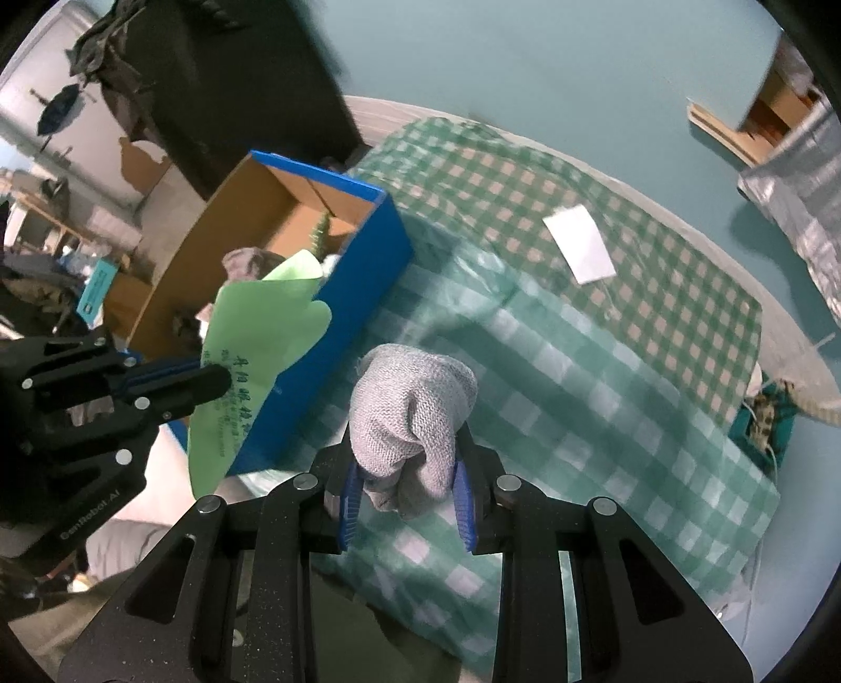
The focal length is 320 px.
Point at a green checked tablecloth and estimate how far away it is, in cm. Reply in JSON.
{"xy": [605, 379], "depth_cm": 28.2}
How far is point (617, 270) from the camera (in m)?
0.614
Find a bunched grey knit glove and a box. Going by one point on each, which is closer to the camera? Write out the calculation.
Bunched grey knit glove: pixel (413, 404), depth ≈ 8.8 cm
Box: pixel (346, 295), depth ≈ 28.8 cm
Comparison: 8.8 < 28.8
Closer: bunched grey knit glove
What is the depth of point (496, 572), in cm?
25.8
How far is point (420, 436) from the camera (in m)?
0.087
